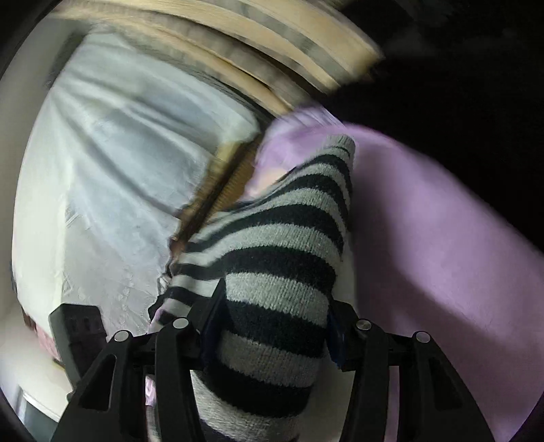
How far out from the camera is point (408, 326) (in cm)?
10.1

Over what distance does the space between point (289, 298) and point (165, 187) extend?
710 mm

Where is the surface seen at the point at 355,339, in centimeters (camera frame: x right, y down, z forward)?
(3.3, 4.4, 7.1)

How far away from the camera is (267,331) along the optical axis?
0.080m

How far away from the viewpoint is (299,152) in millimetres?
304

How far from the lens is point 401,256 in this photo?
12.8cm

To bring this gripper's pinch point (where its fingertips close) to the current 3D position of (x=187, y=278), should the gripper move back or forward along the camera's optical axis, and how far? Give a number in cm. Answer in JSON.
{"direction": "forward", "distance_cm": 5.6}

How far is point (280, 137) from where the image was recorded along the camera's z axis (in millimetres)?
364

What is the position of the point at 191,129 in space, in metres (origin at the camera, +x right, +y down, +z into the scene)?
(-0.287, -0.355, 0.636)

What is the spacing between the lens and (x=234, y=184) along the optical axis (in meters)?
0.729

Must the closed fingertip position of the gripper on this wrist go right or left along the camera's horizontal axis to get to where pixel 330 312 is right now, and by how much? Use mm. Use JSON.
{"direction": "right", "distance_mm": 26}

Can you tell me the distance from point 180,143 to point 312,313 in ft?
2.383

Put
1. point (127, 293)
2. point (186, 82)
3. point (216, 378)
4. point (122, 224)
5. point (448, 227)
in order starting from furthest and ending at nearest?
point (127, 293), point (122, 224), point (186, 82), point (448, 227), point (216, 378)

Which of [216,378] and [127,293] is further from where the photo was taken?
[127,293]

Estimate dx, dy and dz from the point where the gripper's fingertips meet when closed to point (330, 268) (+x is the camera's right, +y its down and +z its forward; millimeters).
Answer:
(28, -18, -29)

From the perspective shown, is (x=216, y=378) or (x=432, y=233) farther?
(x=432, y=233)

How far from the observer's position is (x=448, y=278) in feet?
0.302

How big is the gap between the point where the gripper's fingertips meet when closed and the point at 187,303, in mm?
91

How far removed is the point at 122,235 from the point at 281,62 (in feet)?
2.698

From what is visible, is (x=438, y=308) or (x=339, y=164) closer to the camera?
(x=438, y=308)

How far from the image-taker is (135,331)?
878 mm

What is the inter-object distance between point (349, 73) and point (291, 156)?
0.162m

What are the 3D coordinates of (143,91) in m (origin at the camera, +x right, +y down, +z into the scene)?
(-0.479, -0.511, 0.532)

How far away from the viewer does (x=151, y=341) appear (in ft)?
0.226

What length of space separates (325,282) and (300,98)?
0.343 meters

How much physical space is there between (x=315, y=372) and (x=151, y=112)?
2.701 ft

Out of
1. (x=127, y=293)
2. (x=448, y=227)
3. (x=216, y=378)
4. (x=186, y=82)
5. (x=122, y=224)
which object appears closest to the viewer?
(x=216, y=378)
